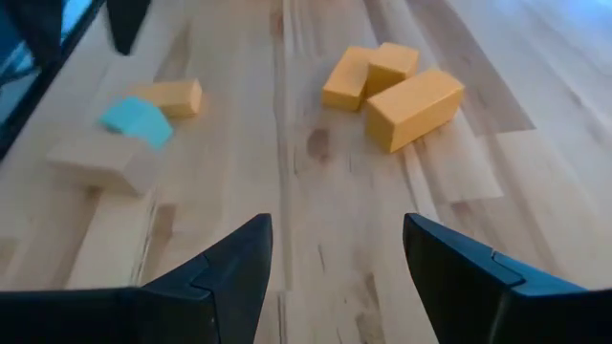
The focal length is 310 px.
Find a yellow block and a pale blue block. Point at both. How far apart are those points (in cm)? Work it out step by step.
Yellow block: at (413, 106), depth ~ 19.9 cm
Pale blue block: at (135, 118), depth ~ 21.8 cm
Gap across the image ~ 19.0 cm
Depth gap = 21.8 - 19.9 = 1.9 cm
Straight-line distance = sqrt(gap across the image**2 + depth gap**2) = sqrt(19.0**2 + 1.9**2) = 19.1 cm
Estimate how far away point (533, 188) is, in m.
0.191
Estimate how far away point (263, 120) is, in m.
0.245
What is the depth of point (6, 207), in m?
0.217
